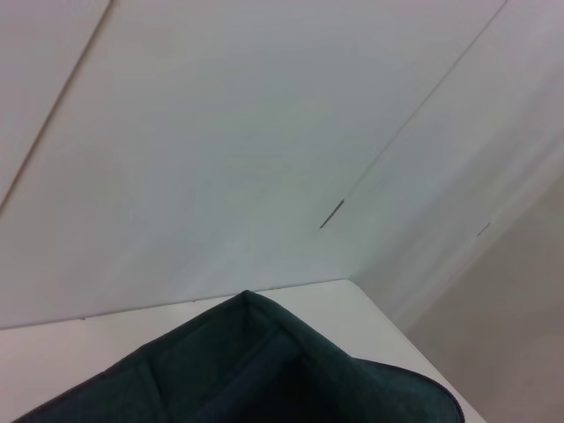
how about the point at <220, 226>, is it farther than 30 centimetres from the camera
yes

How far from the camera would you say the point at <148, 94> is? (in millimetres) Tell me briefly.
From the lens, the point at <148, 94> is about 313 millimetres away.

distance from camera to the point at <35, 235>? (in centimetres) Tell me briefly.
The z-distance from the camera to the point at <35, 235> is 33.6 centimetres.

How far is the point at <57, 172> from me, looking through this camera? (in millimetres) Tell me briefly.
The camera is separated from the point at <57, 172> by 311 millimetres.

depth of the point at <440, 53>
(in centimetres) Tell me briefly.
The range from the camera to the point at <440, 53> is 50.2 centimetres.

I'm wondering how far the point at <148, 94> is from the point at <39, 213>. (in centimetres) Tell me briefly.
The Euclidean distance from the point at <39, 213> to the point at <148, 94> measures 9.8 centimetres.

